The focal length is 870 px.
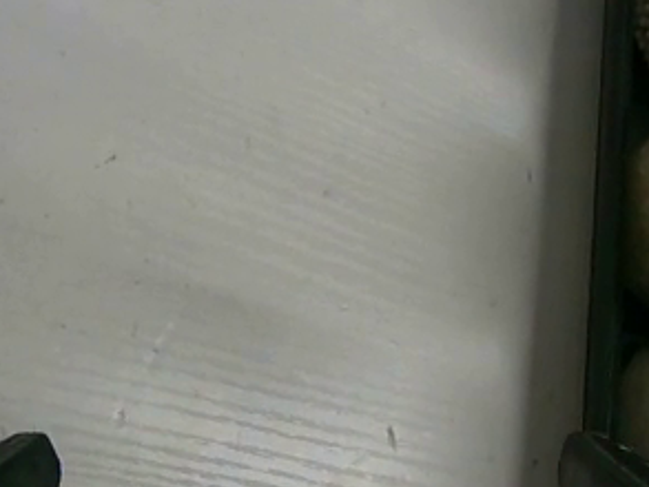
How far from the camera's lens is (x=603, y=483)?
122 mm

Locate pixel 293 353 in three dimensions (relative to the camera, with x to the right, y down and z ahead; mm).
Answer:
(-7, 26, 206)

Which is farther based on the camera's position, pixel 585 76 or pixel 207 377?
pixel 585 76

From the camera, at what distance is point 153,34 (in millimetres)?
222

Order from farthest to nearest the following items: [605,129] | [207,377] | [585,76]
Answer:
[585,76], [605,129], [207,377]

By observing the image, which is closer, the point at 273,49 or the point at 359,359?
the point at 359,359

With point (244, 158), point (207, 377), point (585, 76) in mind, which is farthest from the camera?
point (585, 76)

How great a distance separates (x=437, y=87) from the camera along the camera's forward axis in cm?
25.6

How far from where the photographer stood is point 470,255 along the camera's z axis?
0.784ft

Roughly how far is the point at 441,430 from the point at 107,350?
0.09m

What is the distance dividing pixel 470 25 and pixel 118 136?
0.391 ft

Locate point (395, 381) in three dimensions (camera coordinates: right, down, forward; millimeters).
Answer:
(18, 35, 214)

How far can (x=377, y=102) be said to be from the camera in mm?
245

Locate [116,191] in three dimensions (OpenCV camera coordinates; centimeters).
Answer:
(-4.8, -1.2, 20.2)

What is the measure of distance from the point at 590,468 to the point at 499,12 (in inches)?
7.21

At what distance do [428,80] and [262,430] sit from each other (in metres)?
0.12

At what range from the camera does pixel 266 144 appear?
0.22 m

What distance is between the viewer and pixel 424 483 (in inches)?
8.16

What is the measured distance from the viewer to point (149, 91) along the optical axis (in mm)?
216

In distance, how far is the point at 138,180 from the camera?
206 mm

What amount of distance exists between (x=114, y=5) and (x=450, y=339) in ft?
0.39

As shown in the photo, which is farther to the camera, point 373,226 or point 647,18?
point 647,18

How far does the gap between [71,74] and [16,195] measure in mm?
34
